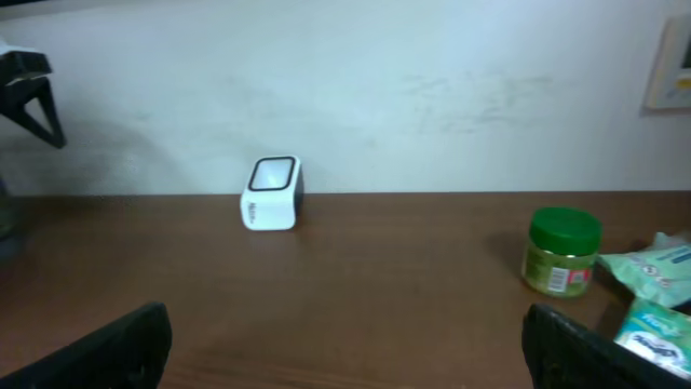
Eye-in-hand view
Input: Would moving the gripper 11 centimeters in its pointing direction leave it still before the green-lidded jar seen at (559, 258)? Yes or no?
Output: yes
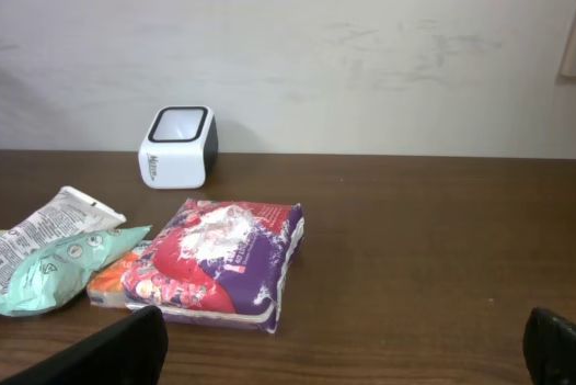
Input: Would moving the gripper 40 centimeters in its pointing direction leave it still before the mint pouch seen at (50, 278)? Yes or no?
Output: no
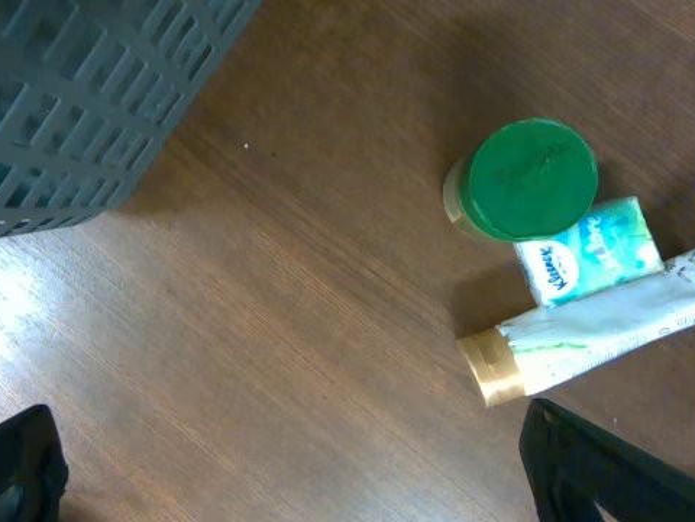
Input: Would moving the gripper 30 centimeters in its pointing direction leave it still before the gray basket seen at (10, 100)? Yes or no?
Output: no
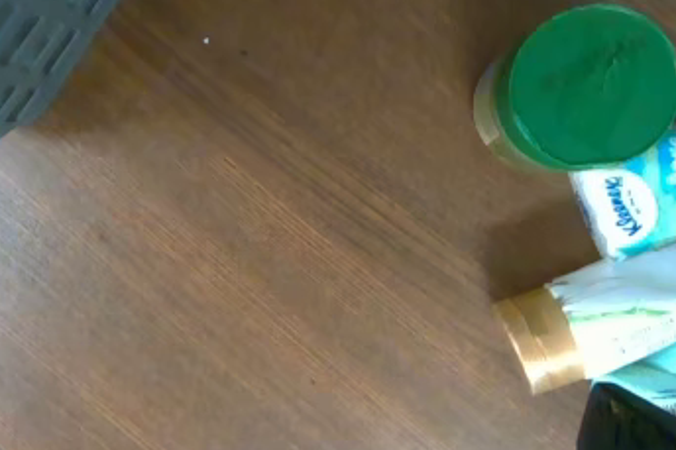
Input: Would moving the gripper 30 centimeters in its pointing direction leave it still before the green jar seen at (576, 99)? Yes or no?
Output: no
